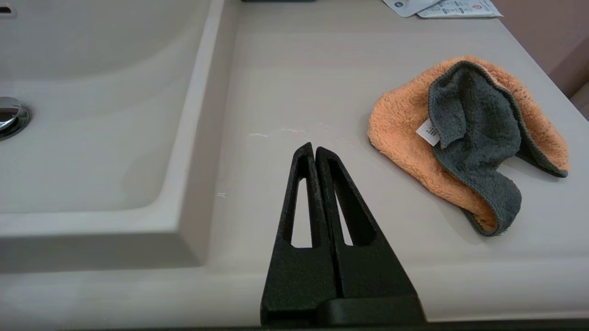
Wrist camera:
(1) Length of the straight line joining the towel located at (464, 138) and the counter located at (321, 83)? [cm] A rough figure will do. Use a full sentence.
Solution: The 3D distance between the towel located at (464, 138) and the counter located at (321, 83) comes to 15 centimeters.
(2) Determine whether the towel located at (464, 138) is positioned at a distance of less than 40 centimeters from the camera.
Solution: Yes
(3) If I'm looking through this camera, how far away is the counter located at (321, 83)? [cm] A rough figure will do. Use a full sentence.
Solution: The range from the camera to the counter located at (321, 83) is 31 centimeters.
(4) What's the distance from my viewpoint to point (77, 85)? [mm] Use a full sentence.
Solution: Point (77, 85) lies at roughly 398 millimeters from the camera.
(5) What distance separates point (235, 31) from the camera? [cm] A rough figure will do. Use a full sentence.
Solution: From the viewpoint of this photo, point (235, 31) is 36 centimeters away.
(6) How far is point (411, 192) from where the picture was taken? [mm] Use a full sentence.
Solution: Point (411, 192) sits 245 millimeters from the camera.
